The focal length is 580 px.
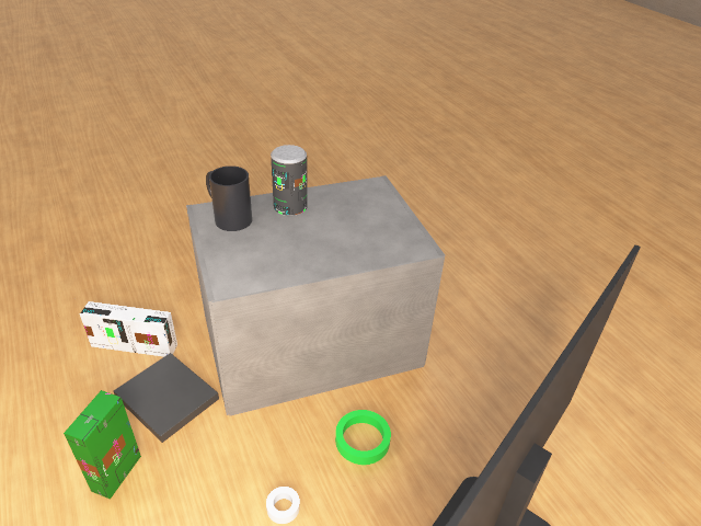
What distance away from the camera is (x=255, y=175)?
1795 mm

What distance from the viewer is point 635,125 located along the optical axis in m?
2.183

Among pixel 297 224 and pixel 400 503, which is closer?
pixel 400 503

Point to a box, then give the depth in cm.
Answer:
[103,444], 91.4 cm

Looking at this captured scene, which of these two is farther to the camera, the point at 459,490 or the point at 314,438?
the point at 314,438

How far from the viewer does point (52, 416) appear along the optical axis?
1.094 metres

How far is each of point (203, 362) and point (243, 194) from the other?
39.3cm

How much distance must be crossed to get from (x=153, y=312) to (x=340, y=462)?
482 mm

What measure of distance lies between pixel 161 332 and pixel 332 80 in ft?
5.105

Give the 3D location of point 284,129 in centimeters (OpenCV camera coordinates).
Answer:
(-23.4, -47.0, 204.2)

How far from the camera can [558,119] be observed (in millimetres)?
2193

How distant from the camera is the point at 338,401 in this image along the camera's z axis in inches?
45.18

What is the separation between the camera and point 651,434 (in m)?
1.117

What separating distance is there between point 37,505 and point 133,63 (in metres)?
2.001

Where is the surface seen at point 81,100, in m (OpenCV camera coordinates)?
(-1.006, -0.609, 2.163)

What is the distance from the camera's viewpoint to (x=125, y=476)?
3.286ft

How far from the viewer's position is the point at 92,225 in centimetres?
156.5

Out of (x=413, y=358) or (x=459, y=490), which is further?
(x=413, y=358)
